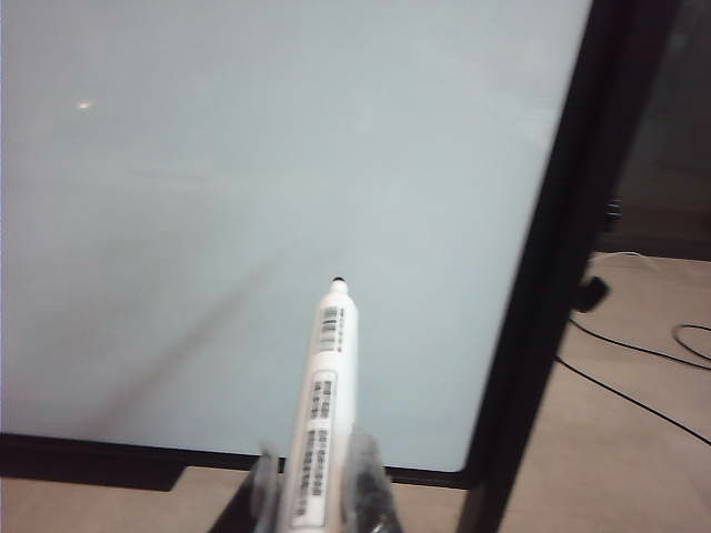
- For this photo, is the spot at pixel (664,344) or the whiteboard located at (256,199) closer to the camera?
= whiteboard located at (256,199)
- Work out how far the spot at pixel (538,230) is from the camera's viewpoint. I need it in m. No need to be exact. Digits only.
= 0.29
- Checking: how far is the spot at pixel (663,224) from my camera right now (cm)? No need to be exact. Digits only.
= 232
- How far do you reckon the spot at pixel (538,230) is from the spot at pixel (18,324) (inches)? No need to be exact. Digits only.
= 13
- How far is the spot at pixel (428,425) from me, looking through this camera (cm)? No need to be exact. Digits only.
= 36
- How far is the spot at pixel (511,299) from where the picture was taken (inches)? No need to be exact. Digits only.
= 12
